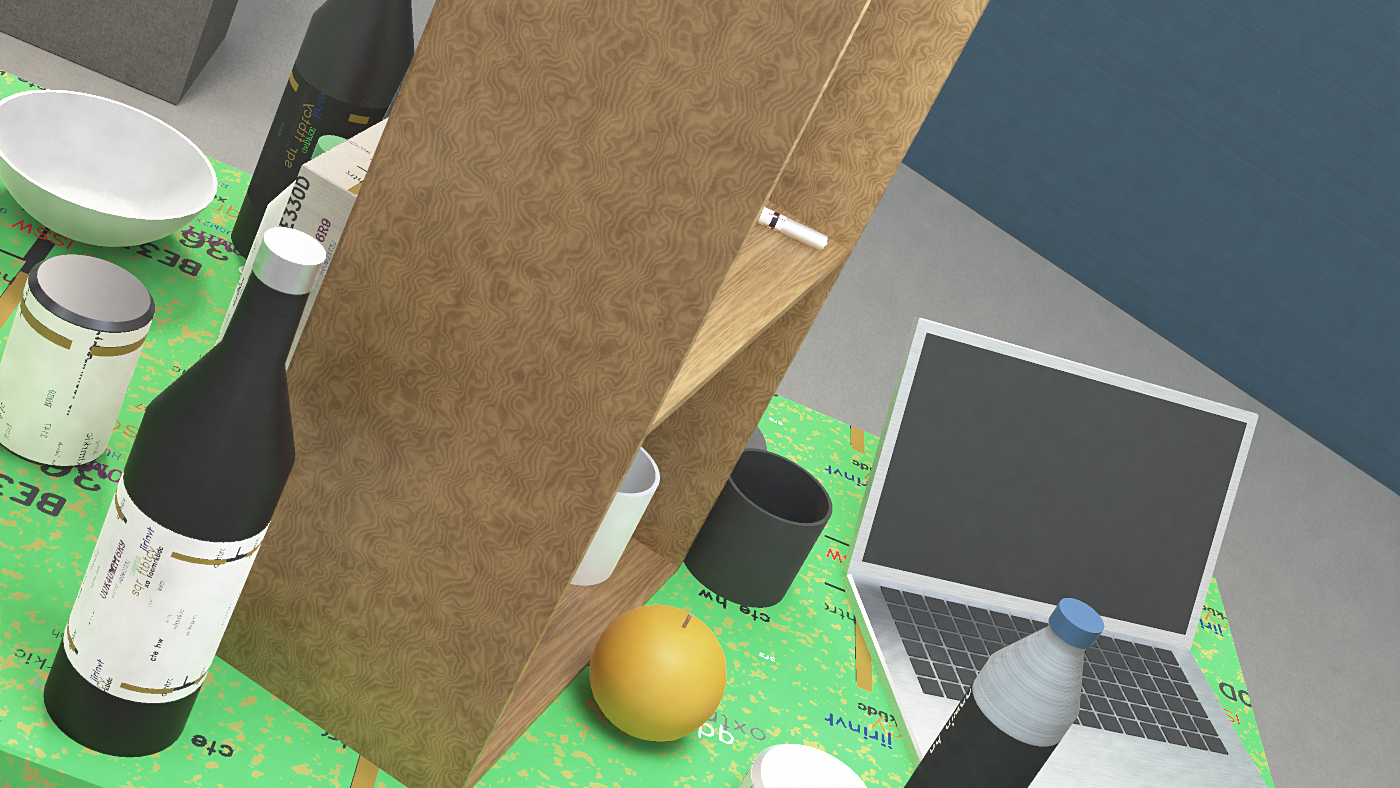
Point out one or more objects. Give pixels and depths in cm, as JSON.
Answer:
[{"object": "bottle", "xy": [1015, 708], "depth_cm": 123.4}, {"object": "laptop", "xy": [1039, 524], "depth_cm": 156.8}]

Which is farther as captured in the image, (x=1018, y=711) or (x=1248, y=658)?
(x=1248, y=658)

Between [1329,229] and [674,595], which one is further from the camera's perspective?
[1329,229]

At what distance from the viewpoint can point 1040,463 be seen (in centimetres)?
156.1

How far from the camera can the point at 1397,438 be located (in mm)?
4430

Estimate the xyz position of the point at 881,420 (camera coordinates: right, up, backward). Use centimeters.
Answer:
(32.4, -4.7, -373.1)

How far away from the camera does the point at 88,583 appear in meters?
1.05

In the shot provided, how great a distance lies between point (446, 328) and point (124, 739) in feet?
0.90

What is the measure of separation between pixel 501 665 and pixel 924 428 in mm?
507

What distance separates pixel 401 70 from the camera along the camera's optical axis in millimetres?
1470

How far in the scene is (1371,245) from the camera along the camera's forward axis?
4.35m

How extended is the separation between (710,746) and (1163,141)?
3434mm

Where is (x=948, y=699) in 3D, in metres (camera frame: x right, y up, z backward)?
(0.171, -0.210, -1.436)

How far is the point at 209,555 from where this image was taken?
1.02 meters

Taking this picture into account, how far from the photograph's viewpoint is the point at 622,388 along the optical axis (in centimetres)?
102.2

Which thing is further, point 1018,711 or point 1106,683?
point 1106,683

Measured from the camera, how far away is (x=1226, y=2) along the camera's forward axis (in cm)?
436.0

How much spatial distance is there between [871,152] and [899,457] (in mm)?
306
